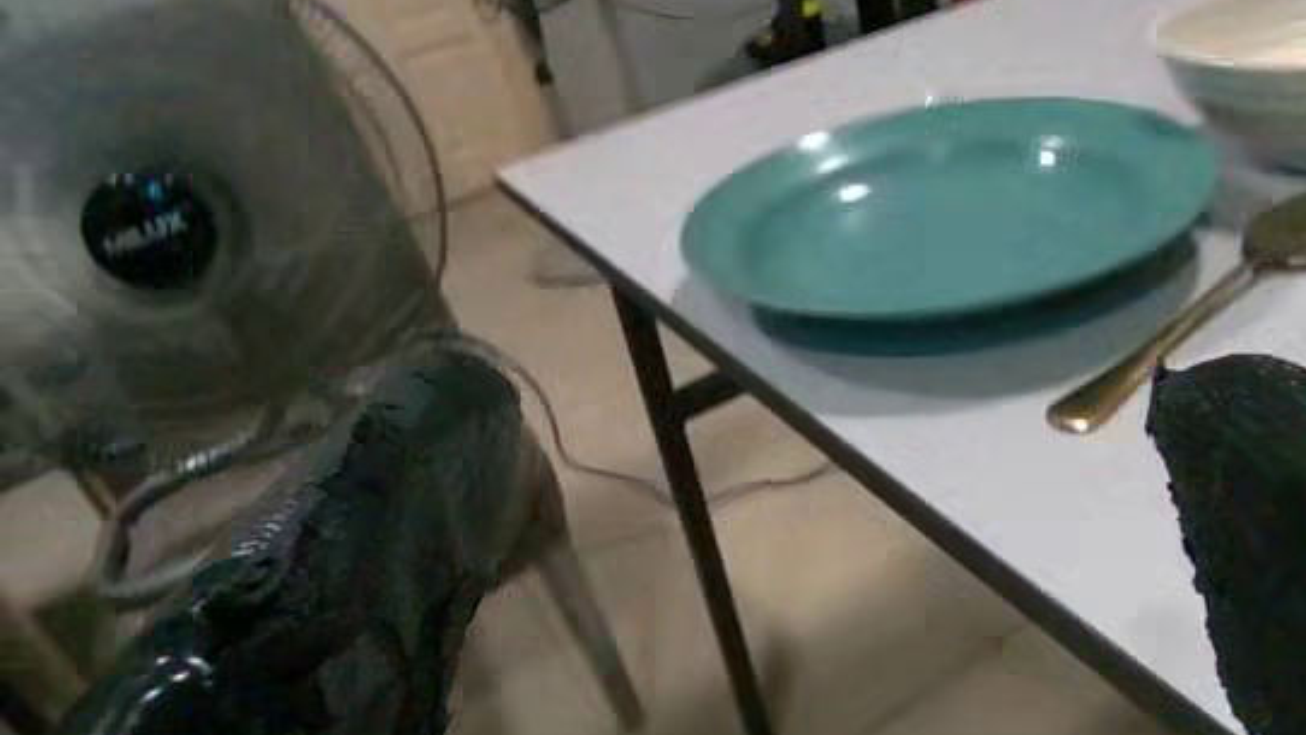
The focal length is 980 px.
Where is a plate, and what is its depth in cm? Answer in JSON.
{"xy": [955, 208], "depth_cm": 45.9}
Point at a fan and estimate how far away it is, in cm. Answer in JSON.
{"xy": [222, 193], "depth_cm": 80.9}
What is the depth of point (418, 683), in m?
0.072
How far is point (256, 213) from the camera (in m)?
0.817
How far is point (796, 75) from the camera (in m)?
0.789
